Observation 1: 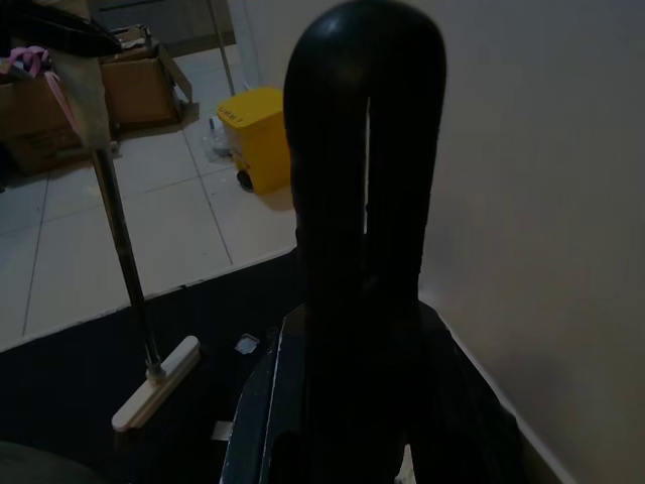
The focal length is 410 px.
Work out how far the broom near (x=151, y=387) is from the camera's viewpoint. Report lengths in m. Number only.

0.712

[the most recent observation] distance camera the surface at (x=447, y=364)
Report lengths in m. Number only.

0.071

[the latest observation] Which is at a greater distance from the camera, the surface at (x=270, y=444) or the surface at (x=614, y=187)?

surface at (x=614, y=187)

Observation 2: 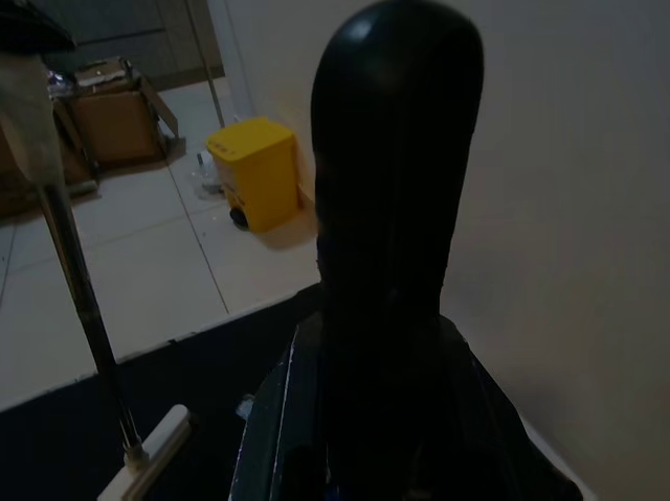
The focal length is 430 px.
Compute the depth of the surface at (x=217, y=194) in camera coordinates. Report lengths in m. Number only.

1.398

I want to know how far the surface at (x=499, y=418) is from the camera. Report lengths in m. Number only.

0.066

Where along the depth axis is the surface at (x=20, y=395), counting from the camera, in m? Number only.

0.870

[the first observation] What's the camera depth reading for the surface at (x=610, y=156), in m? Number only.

0.358

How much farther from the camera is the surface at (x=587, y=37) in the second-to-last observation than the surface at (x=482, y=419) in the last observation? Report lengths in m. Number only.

0.276

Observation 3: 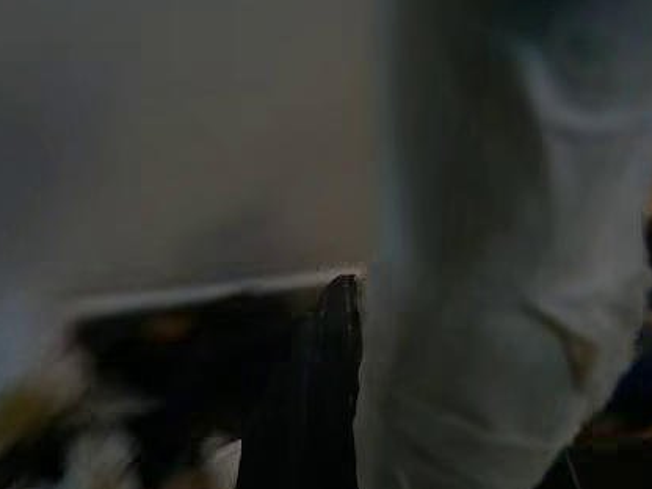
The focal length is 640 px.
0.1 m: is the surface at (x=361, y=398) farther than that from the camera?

no

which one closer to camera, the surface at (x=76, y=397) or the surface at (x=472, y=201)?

surface at (x=472, y=201)

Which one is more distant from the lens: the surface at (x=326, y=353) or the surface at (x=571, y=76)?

surface at (x=326, y=353)

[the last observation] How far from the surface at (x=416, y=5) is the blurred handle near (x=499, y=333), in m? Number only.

0.028

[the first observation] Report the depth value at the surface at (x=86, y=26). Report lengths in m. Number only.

0.299

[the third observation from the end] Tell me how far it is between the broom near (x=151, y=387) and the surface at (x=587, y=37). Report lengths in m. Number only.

0.770

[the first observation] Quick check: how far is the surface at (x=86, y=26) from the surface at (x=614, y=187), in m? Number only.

0.455

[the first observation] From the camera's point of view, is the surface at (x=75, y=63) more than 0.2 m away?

yes

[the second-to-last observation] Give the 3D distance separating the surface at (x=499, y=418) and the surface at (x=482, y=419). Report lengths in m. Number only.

0.003

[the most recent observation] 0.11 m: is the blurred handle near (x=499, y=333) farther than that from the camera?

no

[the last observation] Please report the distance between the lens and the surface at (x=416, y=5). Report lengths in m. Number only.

0.046

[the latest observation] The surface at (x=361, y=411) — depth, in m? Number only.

0.064

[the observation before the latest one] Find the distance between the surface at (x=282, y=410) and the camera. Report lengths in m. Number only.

0.067

